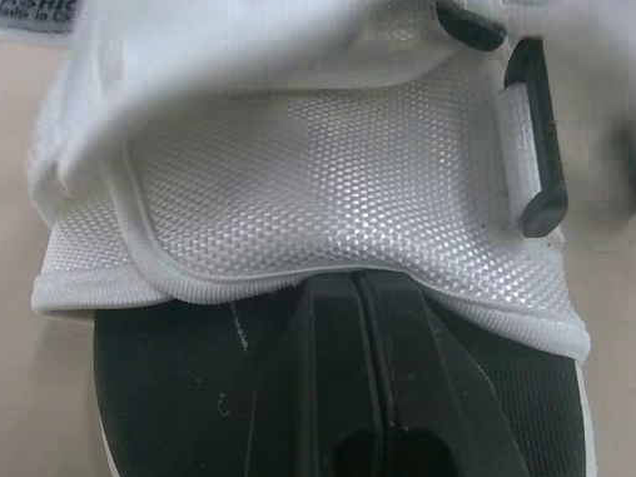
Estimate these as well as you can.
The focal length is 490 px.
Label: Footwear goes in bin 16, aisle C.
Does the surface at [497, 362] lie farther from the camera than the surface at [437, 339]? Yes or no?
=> Yes
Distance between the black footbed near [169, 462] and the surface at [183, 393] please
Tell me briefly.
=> It's about 0.012 metres.
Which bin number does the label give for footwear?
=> The label gives bin 16.
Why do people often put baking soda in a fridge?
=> It helps absorb unpleasant smells.
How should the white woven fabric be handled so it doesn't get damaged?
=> Grip gently, don't yank it
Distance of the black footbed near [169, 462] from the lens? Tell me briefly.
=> About 0.085 metres.
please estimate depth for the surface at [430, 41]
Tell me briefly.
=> The camera is 0.094 metres from the surface at [430, 41].
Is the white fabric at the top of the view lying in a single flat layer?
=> No, it is layered, with one piece overlapping another.
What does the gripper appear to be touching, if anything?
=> The white woven fabric
